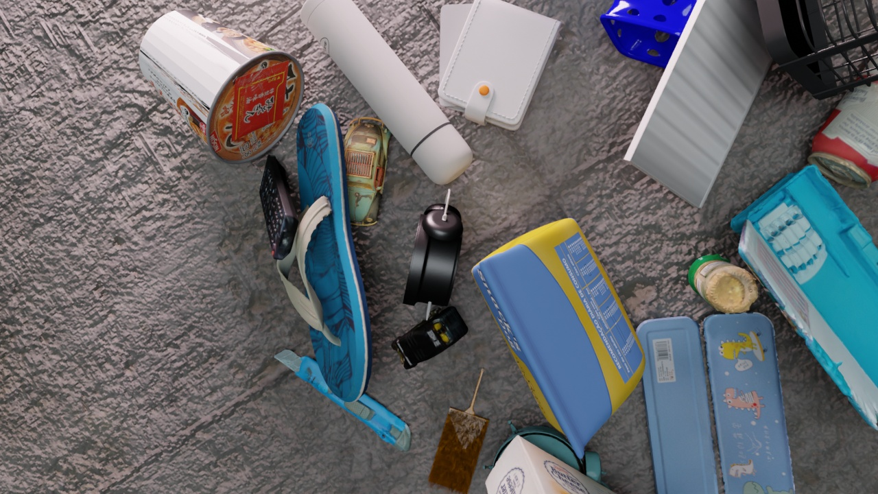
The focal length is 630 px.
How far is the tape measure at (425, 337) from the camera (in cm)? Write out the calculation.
Opposite edges: (400, 357), (461, 316)
True size parallel to the image plane ≈ 7.3 cm
Apparent size = √((461 − 400)² + (357 − 316)²) = 73 px
Distance = focal length × true size ÷ apparent size = 630 × 7.3 ÷ 73 = 63.0 cm
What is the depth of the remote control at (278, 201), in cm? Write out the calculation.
Opposite edges: (267, 155), (288, 254)
True size parallel to the image plane ≈ 9.8 cm
Apparent size = √((288 − 267)² + (254 − 155)²) = 101 px
Distance = focal length × true size ÷ apparent size = 630 × 9.8 ÷ 101 = 61.1 cm
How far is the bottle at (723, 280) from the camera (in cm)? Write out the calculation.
Opposite edges: (690, 266), (754, 302)
True size parallel to the image plane ≈ 6.5 cm
Apparent size = √((754 − 690)² + (302 − 266)²) = 73 px
Distance = focal length × true size ÷ apparent size = 630 × 6.5 ÷ 73 = 56.1 cm
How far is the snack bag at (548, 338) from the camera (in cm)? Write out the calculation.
Opposite edges: (484, 257), (583, 456)
True size parallel to the image plane ≈ 18.7 cm
Apparent size = √((583 − 484)² + (456 − 257)²) = 222 px
Distance = focal length × true size ÷ apparent size = 630 × 18.7 ÷ 222 = 53.1 cm
